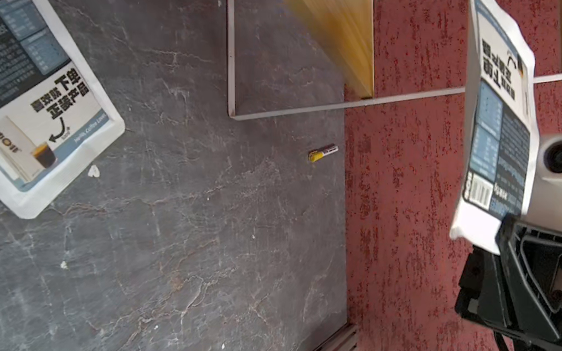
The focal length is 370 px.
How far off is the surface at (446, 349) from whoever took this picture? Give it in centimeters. 73.2
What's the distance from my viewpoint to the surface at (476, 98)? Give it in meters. 0.181
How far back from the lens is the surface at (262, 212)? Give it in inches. 19.1
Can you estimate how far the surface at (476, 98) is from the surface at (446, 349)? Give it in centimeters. 71.9
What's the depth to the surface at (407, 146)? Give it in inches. 32.3
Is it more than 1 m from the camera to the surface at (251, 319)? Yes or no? no
